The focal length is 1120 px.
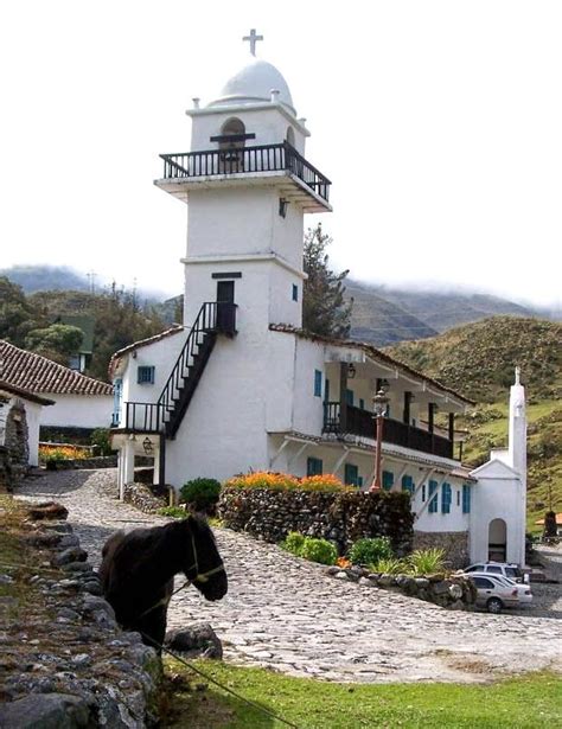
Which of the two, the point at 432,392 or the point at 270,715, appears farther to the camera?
the point at 432,392

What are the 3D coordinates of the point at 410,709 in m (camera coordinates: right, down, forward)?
(1.10, 2.92, 9.52)

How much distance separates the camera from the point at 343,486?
26.2 meters

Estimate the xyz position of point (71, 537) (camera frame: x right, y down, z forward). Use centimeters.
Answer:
(-201, 167, 1080)

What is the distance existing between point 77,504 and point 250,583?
10358 mm

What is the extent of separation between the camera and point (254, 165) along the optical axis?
109ft

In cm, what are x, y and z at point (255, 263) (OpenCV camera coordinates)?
(-76, -299, 3334)

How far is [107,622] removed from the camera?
859cm

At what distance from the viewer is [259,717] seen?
8656 mm

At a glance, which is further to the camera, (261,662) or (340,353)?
(340,353)

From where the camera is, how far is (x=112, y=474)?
1533 inches

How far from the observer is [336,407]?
33.4m

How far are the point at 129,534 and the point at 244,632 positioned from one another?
5010mm

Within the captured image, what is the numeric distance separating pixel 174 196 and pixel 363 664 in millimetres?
24312

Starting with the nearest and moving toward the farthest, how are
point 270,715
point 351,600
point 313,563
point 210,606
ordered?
point 270,715
point 210,606
point 351,600
point 313,563

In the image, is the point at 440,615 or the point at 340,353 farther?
the point at 340,353

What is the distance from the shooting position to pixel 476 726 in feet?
30.0

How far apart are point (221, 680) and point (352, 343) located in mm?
23080

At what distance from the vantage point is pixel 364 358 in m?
32.3

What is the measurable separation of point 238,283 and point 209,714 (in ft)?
83.3

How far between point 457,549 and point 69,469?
15.0m

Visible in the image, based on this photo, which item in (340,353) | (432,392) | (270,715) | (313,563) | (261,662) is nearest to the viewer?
(270,715)

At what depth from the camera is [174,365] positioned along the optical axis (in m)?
34.0
